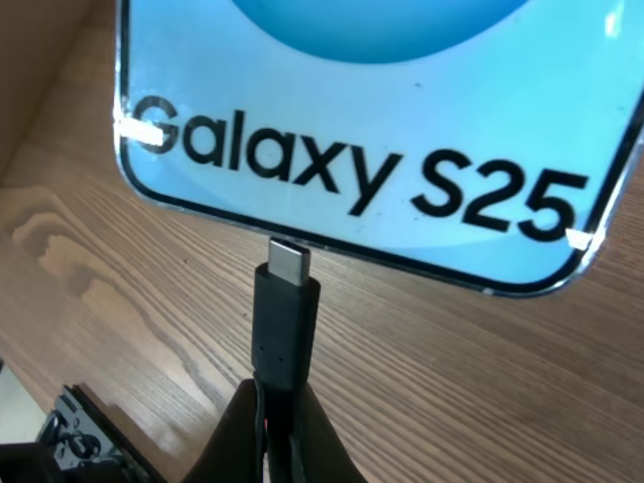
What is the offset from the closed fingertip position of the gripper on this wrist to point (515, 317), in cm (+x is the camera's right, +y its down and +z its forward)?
(15.3, 2.2, 24.5)

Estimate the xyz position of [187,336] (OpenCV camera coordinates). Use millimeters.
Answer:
(-144, 101, 452)

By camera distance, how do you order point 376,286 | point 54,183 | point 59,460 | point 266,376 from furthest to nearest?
point 54,183 > point 59,460 > point 376,286 > point 266,376

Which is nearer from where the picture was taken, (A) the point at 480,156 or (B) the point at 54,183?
(A) the point at 480,156

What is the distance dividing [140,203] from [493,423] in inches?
17.78

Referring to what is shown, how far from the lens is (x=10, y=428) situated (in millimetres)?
1750

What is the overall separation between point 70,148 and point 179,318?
0.370 meters

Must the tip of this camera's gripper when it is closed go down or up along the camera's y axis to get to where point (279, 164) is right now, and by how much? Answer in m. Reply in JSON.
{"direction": "up", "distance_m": 0.046}

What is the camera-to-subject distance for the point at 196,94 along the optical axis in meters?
0.063

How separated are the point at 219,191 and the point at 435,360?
320mm

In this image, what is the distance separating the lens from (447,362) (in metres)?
0.348

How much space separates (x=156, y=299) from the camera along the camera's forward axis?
0.482 meters

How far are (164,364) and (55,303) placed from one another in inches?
8.68

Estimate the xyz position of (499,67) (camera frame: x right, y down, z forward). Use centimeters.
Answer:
(2.0, -2.0, 5.2)

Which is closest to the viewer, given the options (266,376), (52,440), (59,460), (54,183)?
(266,376)

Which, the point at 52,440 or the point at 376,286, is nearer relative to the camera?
the point at 376,286

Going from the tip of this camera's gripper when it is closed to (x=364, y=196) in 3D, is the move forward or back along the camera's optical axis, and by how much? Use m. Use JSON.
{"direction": "back", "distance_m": 0.034}

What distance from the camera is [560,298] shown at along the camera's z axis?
0.332 meters

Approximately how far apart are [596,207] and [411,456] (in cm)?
33.5

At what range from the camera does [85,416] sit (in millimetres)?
449

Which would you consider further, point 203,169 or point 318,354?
point 318,354

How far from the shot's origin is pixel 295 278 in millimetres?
82

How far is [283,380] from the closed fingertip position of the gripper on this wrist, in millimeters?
10

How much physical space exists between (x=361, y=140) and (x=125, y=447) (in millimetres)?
489

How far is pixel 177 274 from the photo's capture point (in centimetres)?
48.0

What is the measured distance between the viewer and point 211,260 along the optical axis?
1.528 ft

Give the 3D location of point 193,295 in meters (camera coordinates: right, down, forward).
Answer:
(-0.140, 0.059, 0.462)
